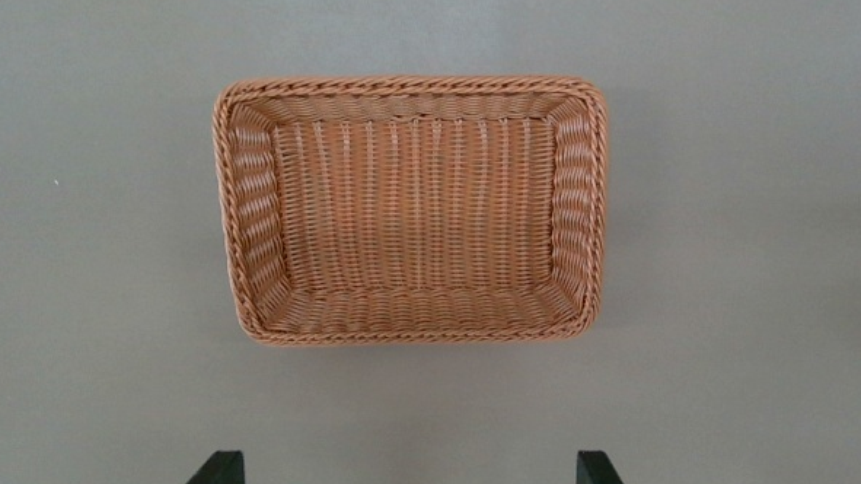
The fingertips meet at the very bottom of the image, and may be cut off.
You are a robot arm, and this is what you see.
Wrist camera up/down from the tool axis toward the brown basket at column 402, row 207	up
approach-axis distance from fingertips to the brown basket at column 402, row 207 (centimeters)	40.9
the brown basket at column 402, row 207 offset left or right of the jaws (centimeters; positive means right)	-3.5
